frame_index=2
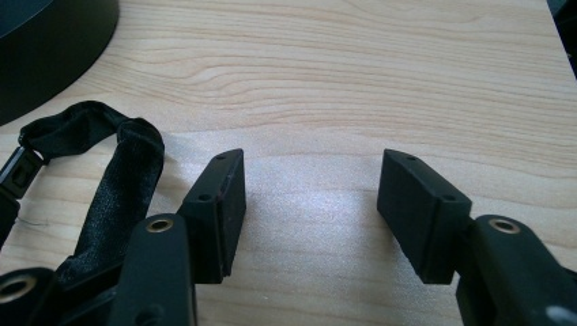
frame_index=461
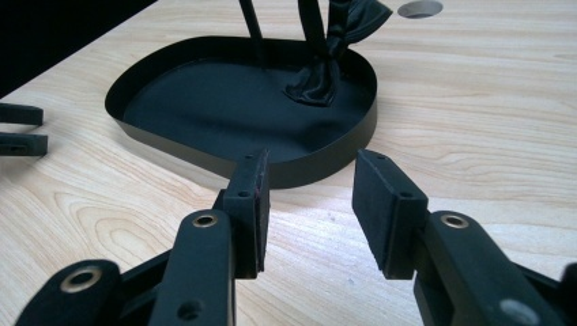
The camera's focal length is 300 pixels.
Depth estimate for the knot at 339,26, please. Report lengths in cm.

20.2 centimeters

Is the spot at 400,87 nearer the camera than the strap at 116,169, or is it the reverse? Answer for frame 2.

the strap at 116,169

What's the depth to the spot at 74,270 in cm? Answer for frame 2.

7.0 centimeters

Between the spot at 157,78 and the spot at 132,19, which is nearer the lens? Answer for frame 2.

the spot at 157,78

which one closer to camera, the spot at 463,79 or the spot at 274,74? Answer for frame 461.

the spot at 463,79

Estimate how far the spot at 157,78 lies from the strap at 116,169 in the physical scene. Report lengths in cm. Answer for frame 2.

6.9 centimeters

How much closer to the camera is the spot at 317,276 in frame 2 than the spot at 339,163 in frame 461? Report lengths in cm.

11.1 centimeters

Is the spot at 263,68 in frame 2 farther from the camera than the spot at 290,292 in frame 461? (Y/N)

N

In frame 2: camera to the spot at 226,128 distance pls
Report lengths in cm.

12.6 centimeters

